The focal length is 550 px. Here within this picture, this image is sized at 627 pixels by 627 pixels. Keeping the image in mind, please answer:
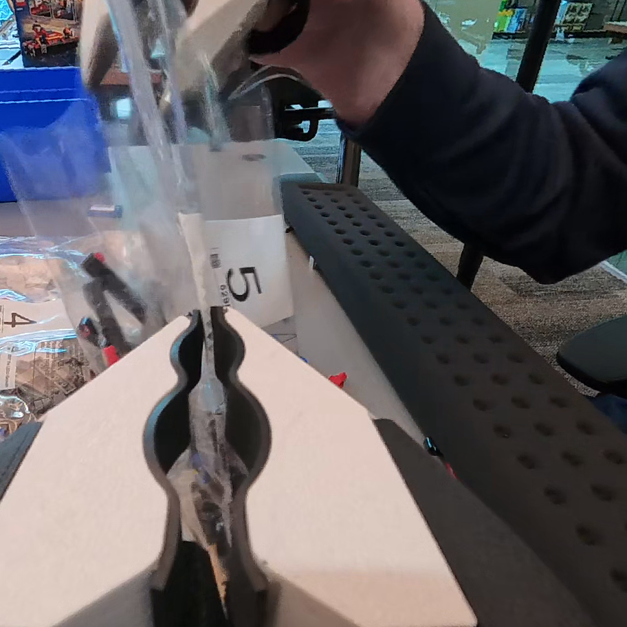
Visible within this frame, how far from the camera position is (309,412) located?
3.81 inches

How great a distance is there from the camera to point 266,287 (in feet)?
0.73

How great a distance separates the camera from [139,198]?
16.6cm

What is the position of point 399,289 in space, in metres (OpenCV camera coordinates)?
(0.056, -0.014, 0.429)

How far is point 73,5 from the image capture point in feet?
5.21

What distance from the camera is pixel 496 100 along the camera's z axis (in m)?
0.41

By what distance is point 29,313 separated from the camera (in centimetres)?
32.5

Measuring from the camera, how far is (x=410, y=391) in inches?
13.63

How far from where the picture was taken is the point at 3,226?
51.5 centimetres

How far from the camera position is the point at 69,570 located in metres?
0.06
